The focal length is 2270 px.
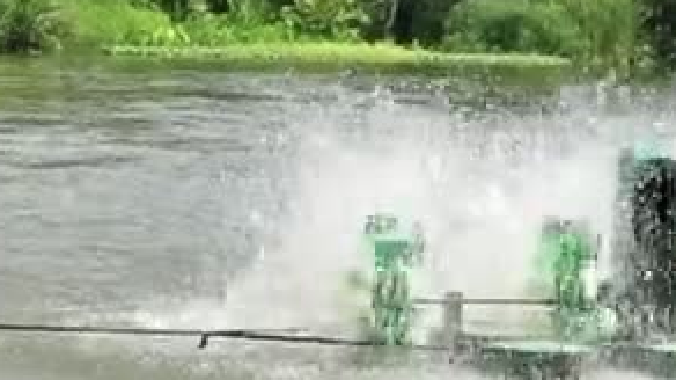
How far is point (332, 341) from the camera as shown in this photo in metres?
12.0

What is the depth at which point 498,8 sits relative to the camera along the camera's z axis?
226ft

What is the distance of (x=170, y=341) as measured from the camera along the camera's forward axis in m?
13.3

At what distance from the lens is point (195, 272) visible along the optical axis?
1700cm

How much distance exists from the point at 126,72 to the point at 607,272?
40.6 metres

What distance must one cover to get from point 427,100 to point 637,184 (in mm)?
28496

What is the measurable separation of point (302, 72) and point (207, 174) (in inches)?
1186

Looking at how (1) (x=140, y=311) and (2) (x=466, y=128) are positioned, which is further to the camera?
(2) (x=466, y=128)

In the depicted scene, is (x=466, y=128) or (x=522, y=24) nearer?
(x=466, y=128)

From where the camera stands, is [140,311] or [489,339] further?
[140,311]

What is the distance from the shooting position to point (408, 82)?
49456 millimetres

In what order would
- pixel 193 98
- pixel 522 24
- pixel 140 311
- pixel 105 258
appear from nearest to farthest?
pixel 140 311
pixel 105 258
pixel 193 98
pixel 522 24

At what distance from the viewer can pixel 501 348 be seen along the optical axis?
1154 centimetres

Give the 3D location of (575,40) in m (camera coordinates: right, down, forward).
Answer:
(7.05, -4.43, 67.13)

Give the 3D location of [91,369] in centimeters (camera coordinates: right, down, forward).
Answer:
(-134, 98, 1246)

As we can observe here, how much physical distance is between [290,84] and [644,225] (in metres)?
36.9

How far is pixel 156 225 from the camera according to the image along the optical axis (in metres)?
20.3

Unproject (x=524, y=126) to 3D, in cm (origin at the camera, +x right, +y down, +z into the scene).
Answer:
(262, -89, 3184)

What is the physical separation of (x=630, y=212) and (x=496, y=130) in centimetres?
1887

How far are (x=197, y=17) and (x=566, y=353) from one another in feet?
208

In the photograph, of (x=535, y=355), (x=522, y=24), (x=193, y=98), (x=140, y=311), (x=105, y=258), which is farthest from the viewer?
(x=522, y=24)

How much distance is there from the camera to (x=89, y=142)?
29994mm

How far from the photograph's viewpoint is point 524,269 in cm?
1521
